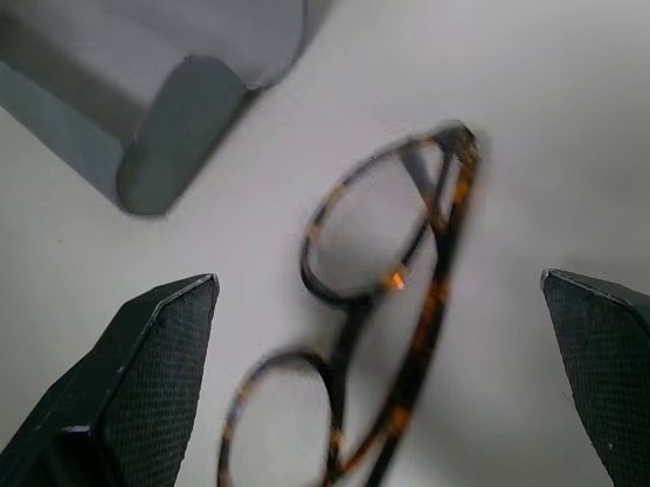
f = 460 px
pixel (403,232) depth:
13 cm
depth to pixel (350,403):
12 cm
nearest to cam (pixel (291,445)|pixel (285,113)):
Pixel (291,445)
